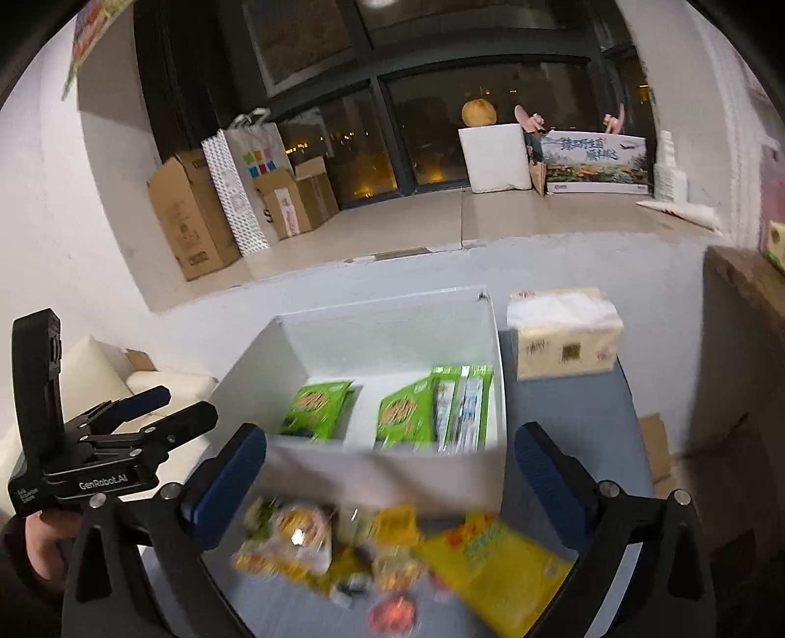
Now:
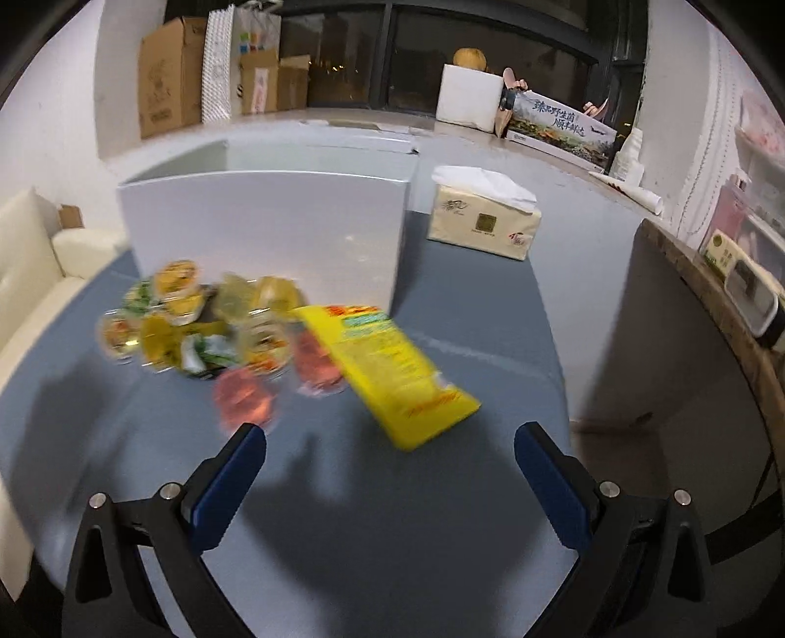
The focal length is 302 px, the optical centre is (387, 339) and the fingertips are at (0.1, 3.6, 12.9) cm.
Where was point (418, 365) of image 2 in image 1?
[531, 570]
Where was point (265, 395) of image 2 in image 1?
[408, 608]
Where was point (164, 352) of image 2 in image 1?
[304, 576]
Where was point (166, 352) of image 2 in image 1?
[306, 576]
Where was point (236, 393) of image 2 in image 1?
[386, 619]
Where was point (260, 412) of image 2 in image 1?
[407, 623]
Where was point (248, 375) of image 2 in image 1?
[394, 606]
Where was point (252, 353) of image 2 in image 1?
[390, 581]
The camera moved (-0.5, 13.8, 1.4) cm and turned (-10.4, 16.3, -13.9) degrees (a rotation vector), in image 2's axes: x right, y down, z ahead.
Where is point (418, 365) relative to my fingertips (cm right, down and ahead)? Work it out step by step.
In image 1: (531, 570)
Lens distortion: too large to triangulate
Depth ≈ 19.2 cm
Right of the camera = (x - centre x) · depth / focal length = (418 - 387) · 19.2 / 302 = 2.0 cm
Down from the camera = (y - centre y) · depth / focal length = (365 - 339) · 19.2 / 302 = 1.7 cm
From the fingertips = (right, down, depth) - fingertips = (2.0, 1.7, 19.2) - (0.1, 3.6, 12.9) = (1.9, -1.9, 6.3) cm
Is that point where the fingertips would close? no
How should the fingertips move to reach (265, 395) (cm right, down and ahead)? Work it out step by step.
In image 1: (408, 608)
Lens distortion: too large to triangulate
Depth ≈ 18.1 cm
Right of the camera ≈ -7.8 cm
Down from the camera ≈ 3.6 cm
From the fingertips = (right, down, depth) - fingertips = (-7.8, 3.6, 18.1) - (0.1, 3.6, 12.9) = (-7.9, 0.0, 5.2) cm
Is that point where the fingertips would close? no
